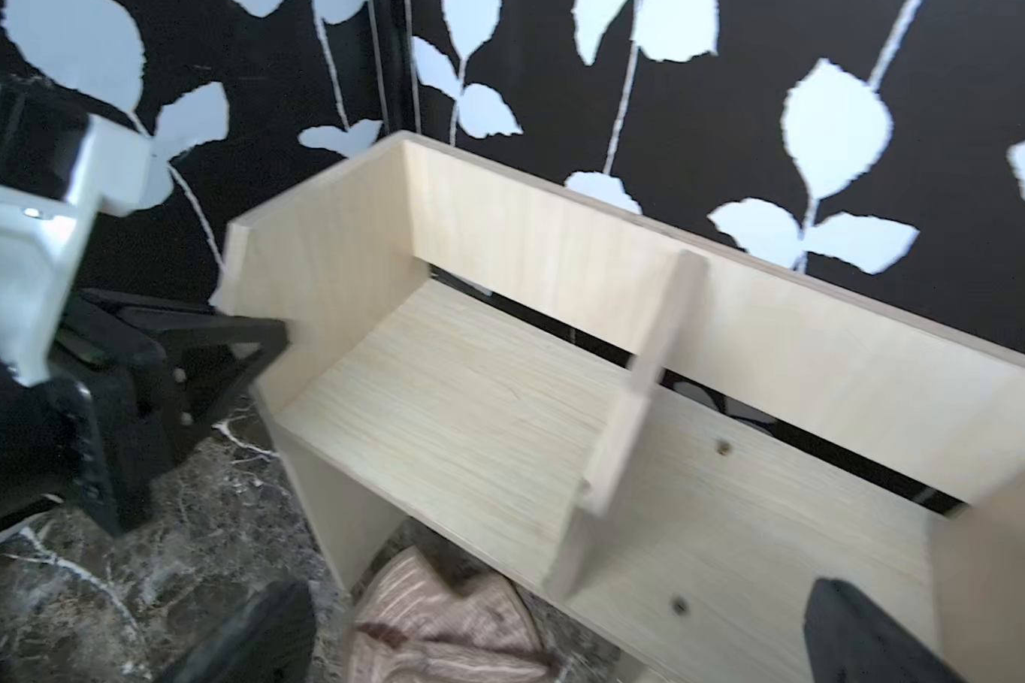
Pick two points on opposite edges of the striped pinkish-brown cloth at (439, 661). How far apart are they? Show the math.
True size ≈ 17.2 cm
Endpoints: (349, 644), (547, 682)
Size in the image = √((547 - 349)² + (682 - 644)²) = 202 px
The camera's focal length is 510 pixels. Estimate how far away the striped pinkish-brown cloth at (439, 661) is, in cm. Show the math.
Depth = focal length · true size / size in the image = 510 · 17.2 / 202 = 43.4 cm
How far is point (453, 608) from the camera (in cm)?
46.0
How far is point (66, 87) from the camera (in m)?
0.397
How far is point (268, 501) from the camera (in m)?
0.513
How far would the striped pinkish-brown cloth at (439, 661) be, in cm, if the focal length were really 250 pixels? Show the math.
Depth = focal length · true size / size in the image = 250 · 17.2 / 202 = 21.3 cm
